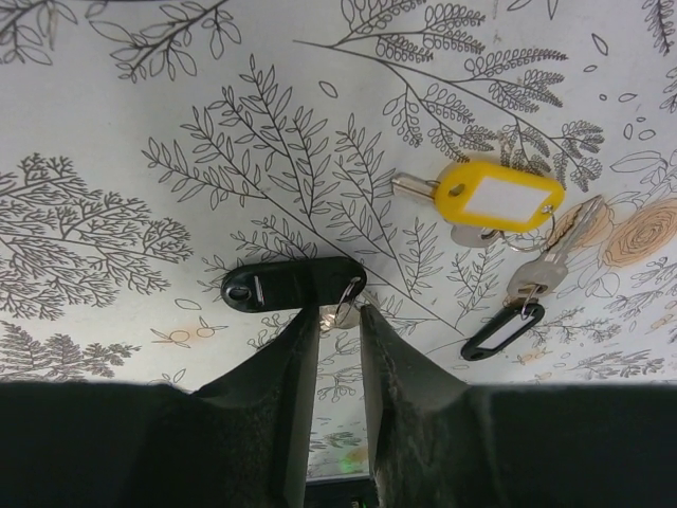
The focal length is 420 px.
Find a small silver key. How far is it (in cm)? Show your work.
Position in the image: (544, 272)
Opposite edges: (517, 298), (594, 221)
Size in the image = √((594 - 517)² + (298 - 221)²) = 109 px
Physical size ≈ 4.4 cm
Depth = focal length × physical size / size in the image = 420 × 4.4 / 109 = 17.0 cm
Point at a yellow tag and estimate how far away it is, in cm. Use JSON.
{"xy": [485, 195], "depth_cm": 13.0}
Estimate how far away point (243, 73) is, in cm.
9.2
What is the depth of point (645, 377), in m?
0.320
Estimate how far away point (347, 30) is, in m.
0.091
